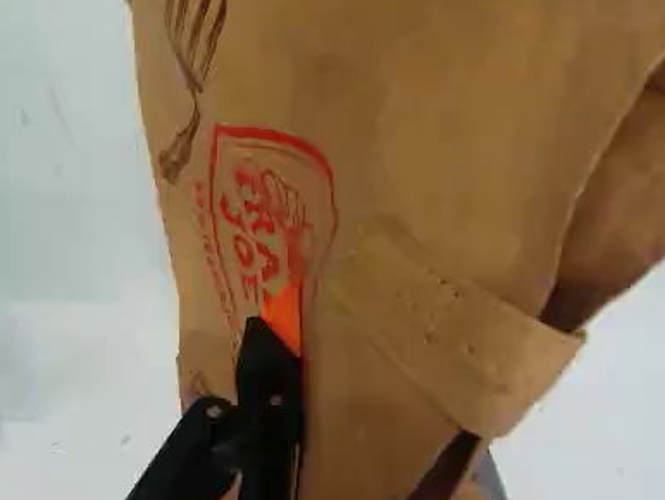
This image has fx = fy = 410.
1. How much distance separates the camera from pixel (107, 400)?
450 mm.
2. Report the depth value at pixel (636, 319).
398 mm.
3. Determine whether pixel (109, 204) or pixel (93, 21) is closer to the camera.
Pixel (93, 21).
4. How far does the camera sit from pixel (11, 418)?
463 mm.
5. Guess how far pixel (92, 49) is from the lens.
309 mm.
